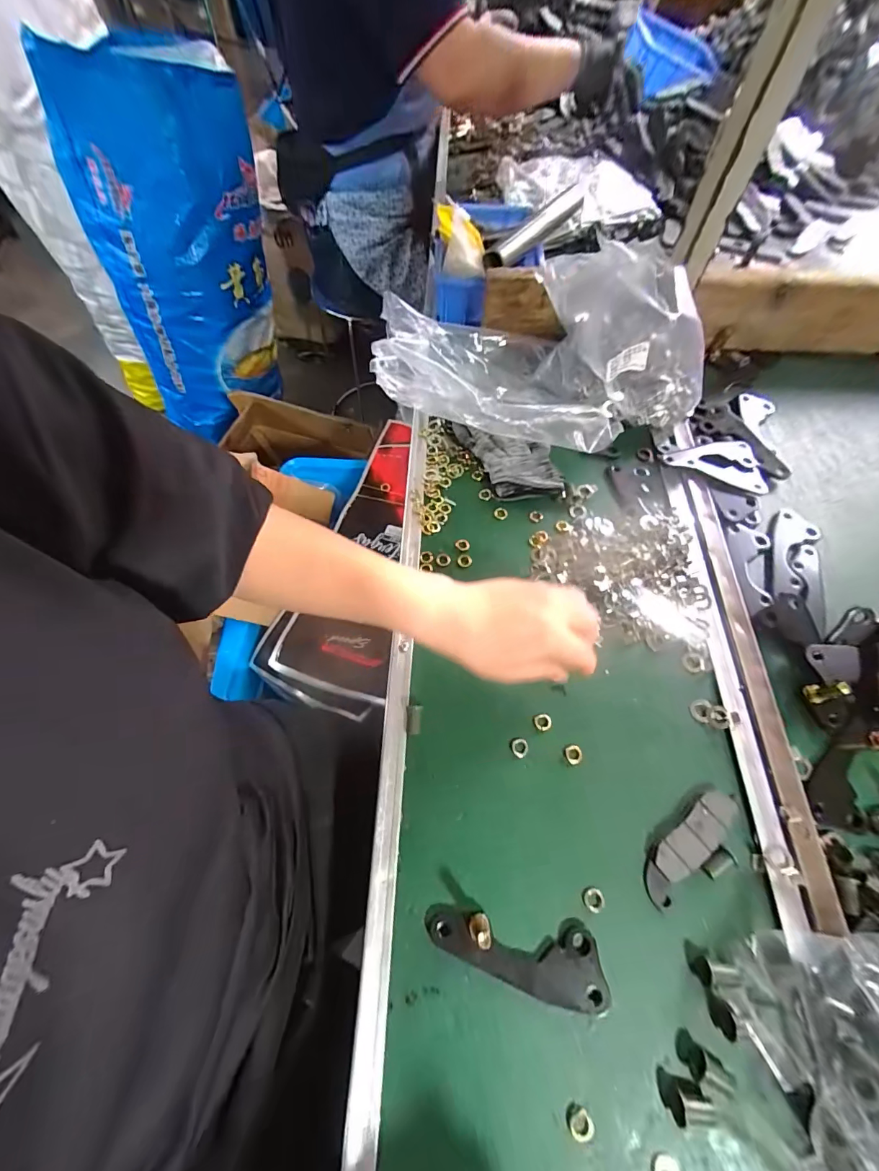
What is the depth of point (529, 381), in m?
0.345
